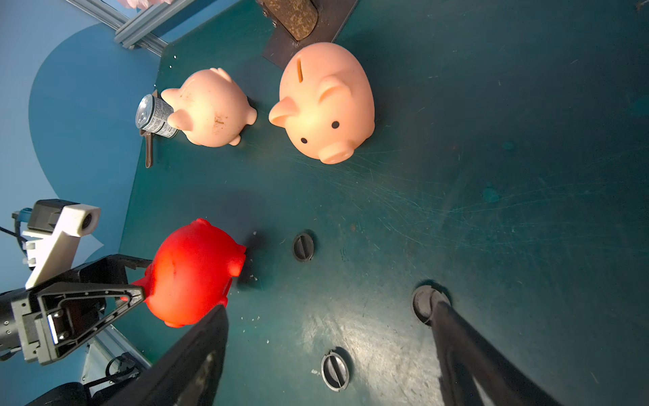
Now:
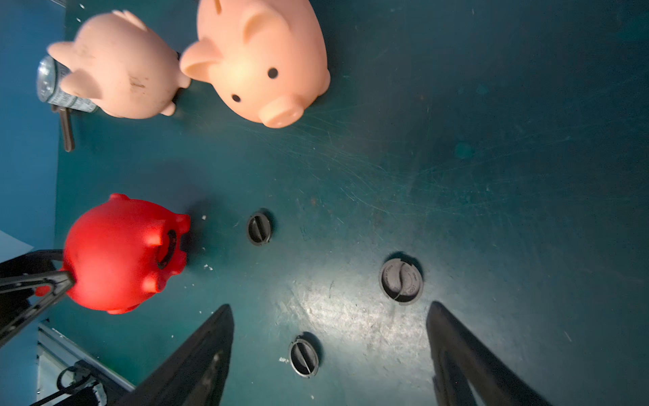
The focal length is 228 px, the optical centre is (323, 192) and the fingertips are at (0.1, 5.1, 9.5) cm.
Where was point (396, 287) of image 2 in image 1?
[426, 312]
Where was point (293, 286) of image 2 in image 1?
[330, 302]
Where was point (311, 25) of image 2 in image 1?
[365, 90]
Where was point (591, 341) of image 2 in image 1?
[619, 385]
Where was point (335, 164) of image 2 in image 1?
[375, 197]
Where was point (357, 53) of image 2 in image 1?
[399, 108]
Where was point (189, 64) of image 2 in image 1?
[275, 116]
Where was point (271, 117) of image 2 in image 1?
[328, 156]
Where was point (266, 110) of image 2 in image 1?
[325, 150]
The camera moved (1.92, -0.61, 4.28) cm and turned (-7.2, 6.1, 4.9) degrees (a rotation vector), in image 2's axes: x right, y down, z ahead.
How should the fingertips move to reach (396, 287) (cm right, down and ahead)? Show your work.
Same point in image 1: (426, 312)
Lens distortion: small, but non-square pixels can throw off triangulation
Estimated depth ≈ 20.1 cm
Right of the camera ≈ 6.5 cm
Down from the camera ≈ 7.8 cm
From the fingertips = (right, down, depth) − fingertips = (6.5, 7.8, 20.1) − (0.1, 5.1, 9.5) = (6.4, 2.7, 10.6) cm
Between the fingers? no
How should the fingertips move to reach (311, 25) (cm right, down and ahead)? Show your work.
Same point in image 1: (365, 90)
Lens distortion: small
Corrected for the turn = (365, 90) rotated by (7.2, -6.1, -4.9) degrees = (332, 52)
Disparity in y = 52 − 25 = 27 px
Pixels from centre = 52 − 192 = -140 px
Depth = (focal length × move down − pixels from centre × move ahead) ÷ disparity = (228 × (-0.61) − (-140) × 4.28) ÷ 27 = (-139.08 − (-599.2)) ÷ 27 = 460.12 ÷ 27 = 17.0 cm
Right of the camera ≈ -0.9 cm
Down from the camera ≈ -11.6 cm
From the fingertips = (right, down, depth) − fingertips = (-0.9, -11.6, 17.0) − (0.1, 5.1, 9.5) = (-1.0, -16.7, 7.5) cm
Between the fingers? no
